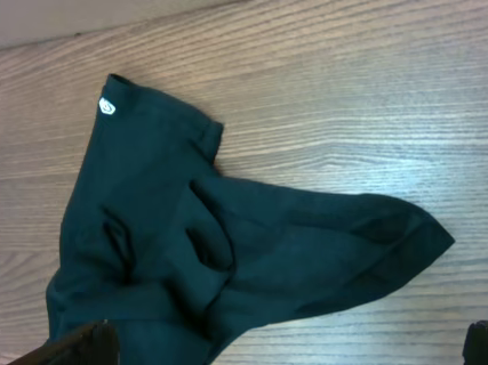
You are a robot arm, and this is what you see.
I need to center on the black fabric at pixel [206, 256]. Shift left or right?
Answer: left
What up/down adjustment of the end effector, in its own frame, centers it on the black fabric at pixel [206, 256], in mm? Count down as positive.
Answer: 118
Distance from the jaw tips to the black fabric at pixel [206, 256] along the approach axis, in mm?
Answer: 224
